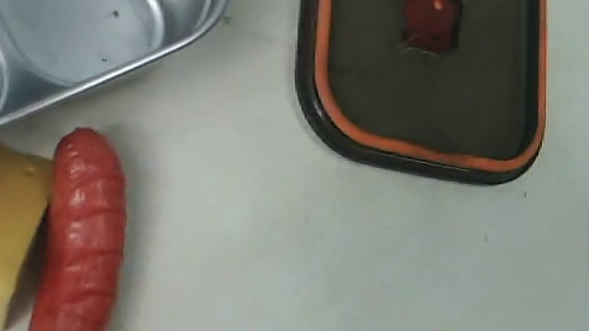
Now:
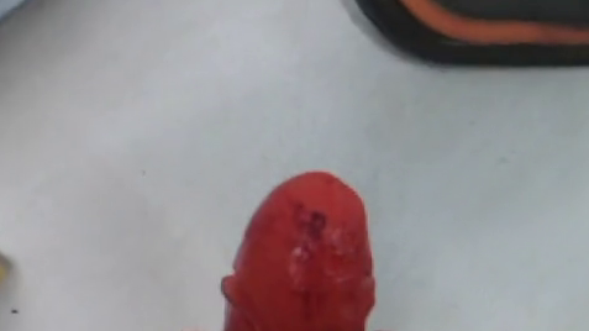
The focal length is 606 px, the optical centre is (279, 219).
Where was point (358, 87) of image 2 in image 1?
[300, 164]
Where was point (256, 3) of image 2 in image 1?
[243, 105]
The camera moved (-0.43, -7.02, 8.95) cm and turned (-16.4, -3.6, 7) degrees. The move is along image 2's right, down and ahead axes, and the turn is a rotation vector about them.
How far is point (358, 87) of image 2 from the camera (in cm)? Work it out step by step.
Match in image 1: (300, 164)
Lens distortion: small
Without the rotation = (300, 164) rotated by (16.4, 3.6, -7) degrees = (323, -26)
Disparity in y = -26 - 87 = -113 px
Pixels from centre = -26 - 219 = -245 px
Depth = (focal length * move down - pixels from centre * move ahead) / disparity = (606 * (-7.02) - (-245) * 8.95) / (-113) = (-4254.12 - (-2192.75)) / (-113) = -2061.37 / (-113) = 18.2 cm
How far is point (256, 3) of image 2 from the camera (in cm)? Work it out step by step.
Match in image 1: (243, 105)
Lens distortion: small
Without the rotation = (243, 105) rotated by (16.4, 3.6, -7) degrees = (253, -86)
Disparity in y = -86 - 3 = -89 px
Pixels from centre = -86 - 219 = -305 px
Depth = (focal length * move down - pixels from centre * move ahead) / disparity = (606 * (-7.02) - (-305) * 8.95) / (-89) = (-4254.12 - (-2729.75)) / (-89) = -1524.37 / (-89) = 17.1 cm
